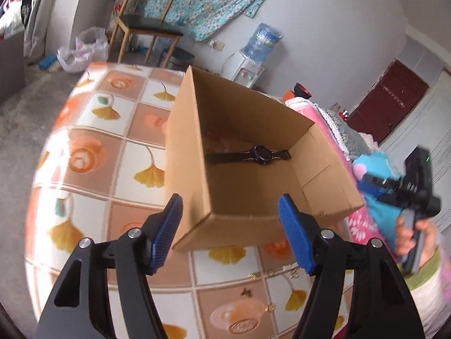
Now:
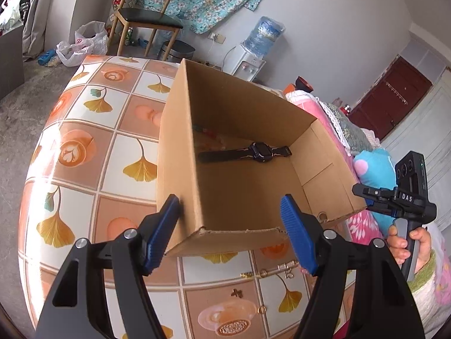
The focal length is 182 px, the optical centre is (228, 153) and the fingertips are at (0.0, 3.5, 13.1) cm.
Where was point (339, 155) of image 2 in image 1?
[338, 159]
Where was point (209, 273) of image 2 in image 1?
[220, 274]
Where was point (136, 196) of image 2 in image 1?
[147, 201]
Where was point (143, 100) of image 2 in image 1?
[150, 108]
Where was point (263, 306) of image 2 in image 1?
[271, 305]
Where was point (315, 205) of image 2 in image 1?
[314, 205]
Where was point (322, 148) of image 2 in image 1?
[320, 151]
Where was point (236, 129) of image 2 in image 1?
[239, 133]
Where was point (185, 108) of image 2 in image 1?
[193, 111]
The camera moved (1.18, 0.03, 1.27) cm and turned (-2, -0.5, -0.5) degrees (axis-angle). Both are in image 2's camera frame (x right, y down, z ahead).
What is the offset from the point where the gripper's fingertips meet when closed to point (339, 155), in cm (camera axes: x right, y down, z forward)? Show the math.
In image 1: (338, 159)
Lens distortion: too large to triangulate
Estimated depth ≈ 28.8 cm
Right of the camera ≈ 20.4 cm
Down from the camera ≈ 0.3 cm
From the fingertips = (right, down, depth) − fingertips = (20.4, 0.3, 28.8) − (0.0, 3.5, 13.1) = (20.4, -3.2, 15.7) cm
If I closed now, would that point be between the fingertips? no
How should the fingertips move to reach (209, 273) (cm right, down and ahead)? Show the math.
In image 1: (220, 274)
Lens distortion: too large to triangulate
Estimated depth ≈ 17.0 cm
Right of the camera ≈ -2.1 cm
Down from the camera ≈ 13.3 cm
From the fingertips = (right, down, depth) − fingertips = (-2.1, 13.3, 17.0) − (0.0, 3.5, 13.1) = (-2.1, 9.8, 3.9) cm
If I closed now, would that point be between the fingertips? no
